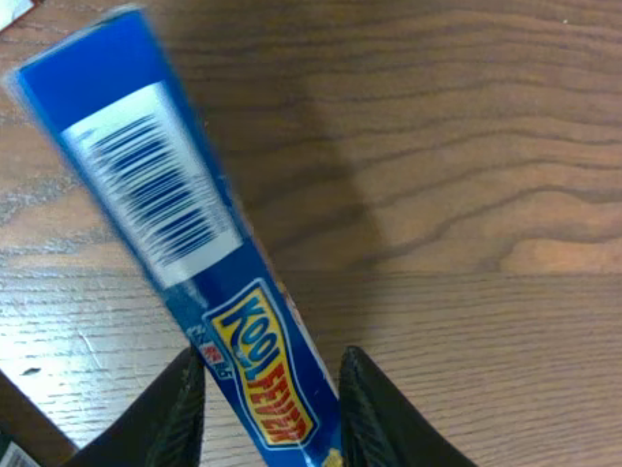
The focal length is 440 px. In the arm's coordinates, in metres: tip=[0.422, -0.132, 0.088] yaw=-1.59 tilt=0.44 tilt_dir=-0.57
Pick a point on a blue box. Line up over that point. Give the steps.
Blue box: pixel (98, 89)
Where the gripper would land: (270, 382)
Offset right in the picture ≈ -0.032 m
Offset up in the picture ≈ 0.057 m
Picture right, in the arm's axes = (cos(yaw), sin(yaw)) = (cos(-1.59), sin(-1.59)) = (-0.019, -1.000)
Picture up, in the arm's axes = (-sin(yaw), cos(yaw)) = (1.000, -0.019)
Move = offset right * picture right + offset up * picture up = -0.032 * (-0.019, -1.000) + 0.057 * (1.000, -0.019) = (0.058, 0.031) m
Target = tip + move = (0.422, -0.132) + (0.058, 0.031) = (0.480, -0.101) m
Distance to move = sqrt(0.058^2 + 0.031^2) = 0.066 m
Lined up before the move (within 0.02 m)? 0.066 >= 0.02, so no
